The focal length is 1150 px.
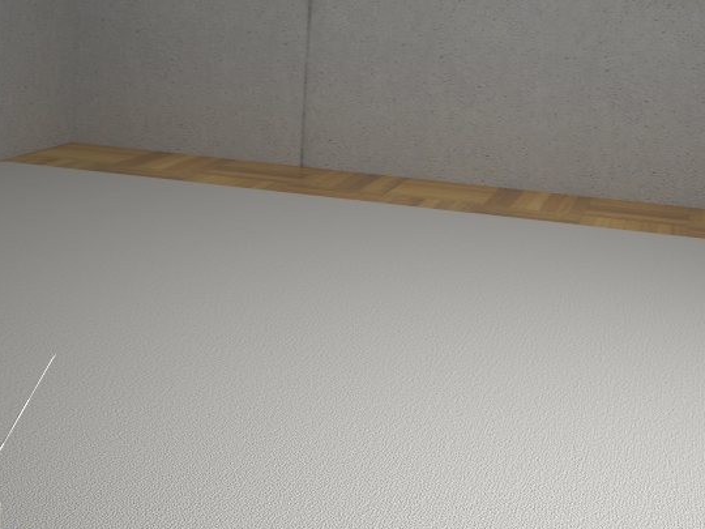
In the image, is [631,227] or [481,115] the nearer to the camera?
[631,227]

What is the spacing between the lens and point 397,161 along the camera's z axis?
6.27m

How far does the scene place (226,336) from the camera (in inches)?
142

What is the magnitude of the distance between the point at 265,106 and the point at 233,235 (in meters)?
1.76

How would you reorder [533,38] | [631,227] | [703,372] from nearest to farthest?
[703,372]
[631,227]
[533,38]

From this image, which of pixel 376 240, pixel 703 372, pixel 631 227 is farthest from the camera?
pixel 631 227

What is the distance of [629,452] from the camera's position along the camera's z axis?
2885 mm

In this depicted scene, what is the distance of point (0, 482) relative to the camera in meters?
2.63

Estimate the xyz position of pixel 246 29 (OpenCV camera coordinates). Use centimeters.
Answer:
(-59, -130, 635)

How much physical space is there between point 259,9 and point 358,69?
65 cm

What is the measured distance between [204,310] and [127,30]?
10.4 ft

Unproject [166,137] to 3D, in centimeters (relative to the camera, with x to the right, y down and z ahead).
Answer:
(-105, -72, 664)

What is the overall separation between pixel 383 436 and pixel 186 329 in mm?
962

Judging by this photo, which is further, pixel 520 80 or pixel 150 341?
pixel 520 80

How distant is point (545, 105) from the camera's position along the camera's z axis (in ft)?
19.6

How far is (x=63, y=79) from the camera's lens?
6.62 metres

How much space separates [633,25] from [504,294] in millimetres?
2228

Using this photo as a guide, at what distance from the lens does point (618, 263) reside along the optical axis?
184 inches

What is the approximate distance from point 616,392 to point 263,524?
1.23 meters

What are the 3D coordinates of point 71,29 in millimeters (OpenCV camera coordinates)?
(-1600, -1339, 6617)

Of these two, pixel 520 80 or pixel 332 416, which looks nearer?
pixel 332 416

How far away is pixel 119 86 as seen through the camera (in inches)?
262

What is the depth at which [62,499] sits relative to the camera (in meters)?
2.56
